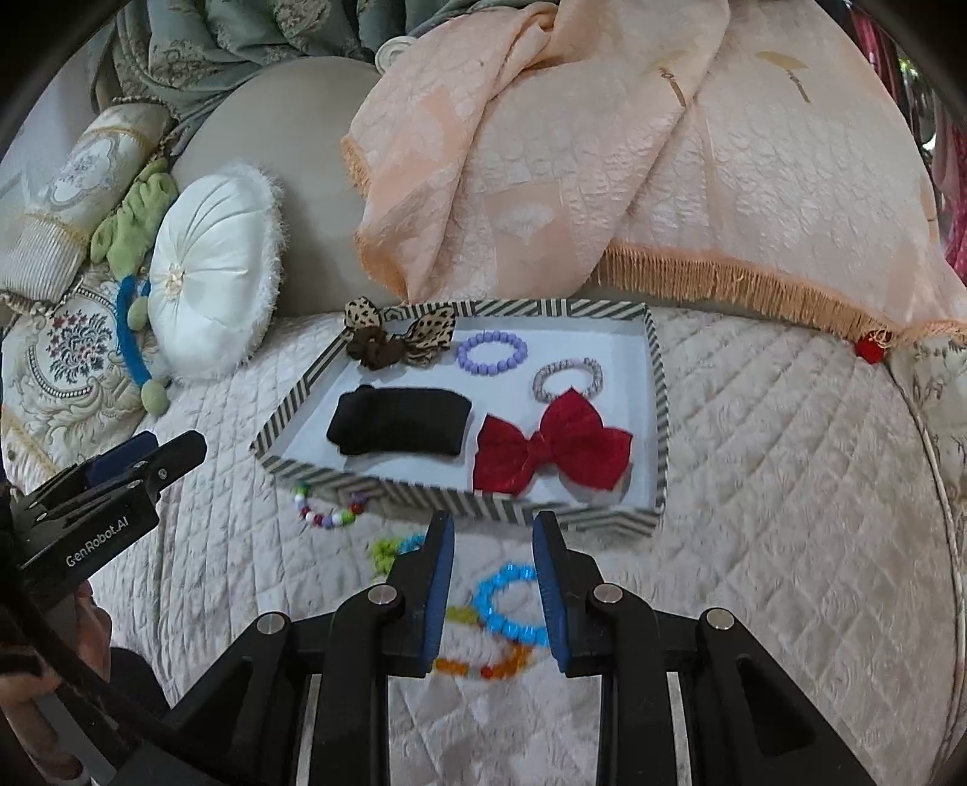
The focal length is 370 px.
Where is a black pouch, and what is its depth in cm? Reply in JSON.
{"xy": [402, 421], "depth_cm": 27.9}
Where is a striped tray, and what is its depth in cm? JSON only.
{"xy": [659, 424], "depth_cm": 23.8}
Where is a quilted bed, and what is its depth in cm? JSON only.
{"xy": [786, 484], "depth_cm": 20.8}
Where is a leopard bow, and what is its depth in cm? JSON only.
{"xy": [399, 343], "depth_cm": 36.9}
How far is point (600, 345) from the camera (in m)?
0.345
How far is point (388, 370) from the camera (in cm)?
38.2
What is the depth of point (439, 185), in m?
0.349
